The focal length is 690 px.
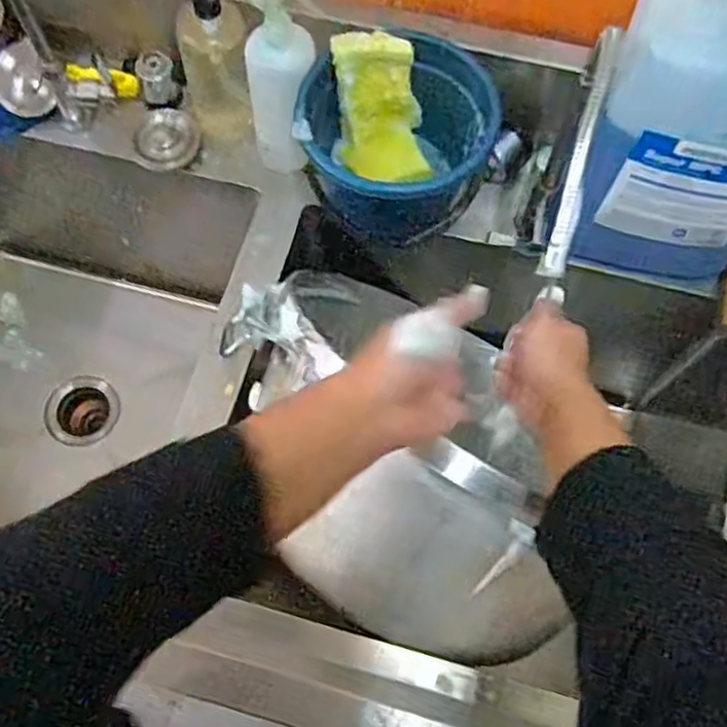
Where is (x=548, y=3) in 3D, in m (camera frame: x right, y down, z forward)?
(0.193, -0.368, 0.798)

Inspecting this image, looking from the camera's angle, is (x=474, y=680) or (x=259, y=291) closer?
(x=474, y=680)

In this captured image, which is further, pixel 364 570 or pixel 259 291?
pixel 259 291

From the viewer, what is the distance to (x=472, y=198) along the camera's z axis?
78.2 centimetres

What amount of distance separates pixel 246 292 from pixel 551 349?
331mm

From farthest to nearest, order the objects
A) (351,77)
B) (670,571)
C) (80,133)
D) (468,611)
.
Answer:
(80,133) > (351,77) > (468,611) > (670,571)

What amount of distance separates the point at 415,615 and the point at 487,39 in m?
0.627

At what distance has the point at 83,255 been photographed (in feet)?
3.695

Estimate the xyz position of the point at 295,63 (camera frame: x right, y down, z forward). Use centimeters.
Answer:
(-6.9, -29.0, 73.4)

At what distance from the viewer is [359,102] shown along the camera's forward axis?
74.9cm

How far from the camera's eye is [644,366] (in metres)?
1.058

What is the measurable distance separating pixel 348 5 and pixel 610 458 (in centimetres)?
60.0

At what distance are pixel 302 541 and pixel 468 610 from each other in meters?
0.157

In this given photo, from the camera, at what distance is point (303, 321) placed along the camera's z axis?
0.610m

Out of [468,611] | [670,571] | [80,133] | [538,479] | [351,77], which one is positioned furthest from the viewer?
[80,133]

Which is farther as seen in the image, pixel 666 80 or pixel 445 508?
pixel 666 80

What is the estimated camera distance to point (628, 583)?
1.286 ft

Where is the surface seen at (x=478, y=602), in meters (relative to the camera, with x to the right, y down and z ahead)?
(0.099, 0.210, 0.578)

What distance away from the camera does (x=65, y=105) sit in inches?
33.20

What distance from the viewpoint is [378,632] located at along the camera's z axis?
2.037 ft

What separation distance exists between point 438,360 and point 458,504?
0.616 feet

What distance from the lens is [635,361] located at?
3.491 feet

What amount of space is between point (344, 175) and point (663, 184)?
29.5cm
